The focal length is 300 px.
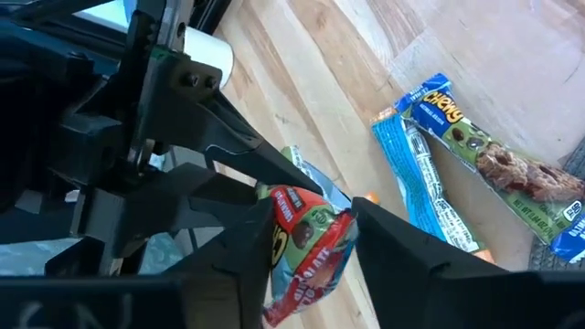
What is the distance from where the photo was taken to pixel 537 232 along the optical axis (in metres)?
0.156

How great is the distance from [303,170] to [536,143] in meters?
0.149

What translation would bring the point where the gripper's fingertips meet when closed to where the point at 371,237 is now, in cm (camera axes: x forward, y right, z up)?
(-2.4, 1.3, -0.3)

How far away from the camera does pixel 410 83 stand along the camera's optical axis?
0.774ft

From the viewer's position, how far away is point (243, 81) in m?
0.405

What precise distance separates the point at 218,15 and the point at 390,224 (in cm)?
47.1

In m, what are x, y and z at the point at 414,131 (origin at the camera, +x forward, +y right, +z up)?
(0.213, 0.089, 0.023)

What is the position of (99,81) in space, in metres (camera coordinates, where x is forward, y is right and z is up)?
(0.110, -0.071, 0.030)

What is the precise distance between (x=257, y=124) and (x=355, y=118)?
0.146m

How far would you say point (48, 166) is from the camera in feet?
0.348

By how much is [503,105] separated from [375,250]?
16.7 centimetres

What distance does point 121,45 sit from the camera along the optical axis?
0.447m

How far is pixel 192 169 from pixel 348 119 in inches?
6.72

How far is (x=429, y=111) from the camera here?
7.67 inches

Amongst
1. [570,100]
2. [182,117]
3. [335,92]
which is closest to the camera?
[182,117]

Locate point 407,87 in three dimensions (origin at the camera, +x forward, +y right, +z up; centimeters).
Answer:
(23.7, 9.3, 6.1)

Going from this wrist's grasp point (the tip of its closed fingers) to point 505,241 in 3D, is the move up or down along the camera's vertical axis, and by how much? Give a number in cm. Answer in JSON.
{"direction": "down", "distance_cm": 3.1}

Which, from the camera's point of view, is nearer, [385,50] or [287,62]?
[385,50]

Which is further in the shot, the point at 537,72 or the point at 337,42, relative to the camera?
the point at 337,42

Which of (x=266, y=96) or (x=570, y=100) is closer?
(x=570, y=100)

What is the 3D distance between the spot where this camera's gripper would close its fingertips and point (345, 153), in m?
0.174

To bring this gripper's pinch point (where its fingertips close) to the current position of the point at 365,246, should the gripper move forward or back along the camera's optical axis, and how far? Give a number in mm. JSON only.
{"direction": "back", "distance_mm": 19}

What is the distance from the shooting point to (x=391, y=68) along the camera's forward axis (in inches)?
9.79

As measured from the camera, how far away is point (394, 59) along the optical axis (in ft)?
0.811

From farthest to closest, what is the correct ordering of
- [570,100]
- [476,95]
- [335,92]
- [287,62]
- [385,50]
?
[287,62] > [335,92] > [385,50] > [476,95] > [570,100]

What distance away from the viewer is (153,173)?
0.432ft

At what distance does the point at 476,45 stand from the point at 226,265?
22.5 cm
